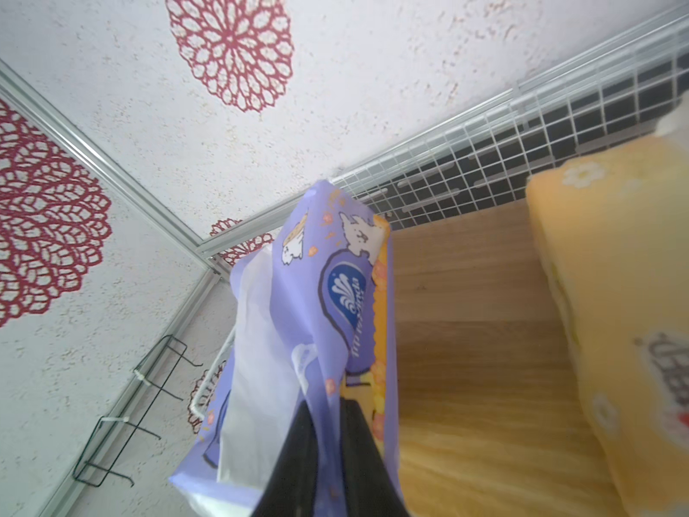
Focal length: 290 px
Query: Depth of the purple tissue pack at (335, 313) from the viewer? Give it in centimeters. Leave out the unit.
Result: 9.8
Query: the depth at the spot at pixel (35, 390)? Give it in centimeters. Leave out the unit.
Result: 45.2
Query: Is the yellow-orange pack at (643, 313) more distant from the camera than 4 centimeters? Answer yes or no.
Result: yes
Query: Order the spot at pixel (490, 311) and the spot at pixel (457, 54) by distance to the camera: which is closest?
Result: spot at pixel (490, 311)
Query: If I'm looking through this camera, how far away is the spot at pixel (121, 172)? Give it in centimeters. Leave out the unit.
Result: 57.8
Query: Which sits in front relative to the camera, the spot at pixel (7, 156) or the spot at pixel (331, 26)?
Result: spot at pixel (331, 26)
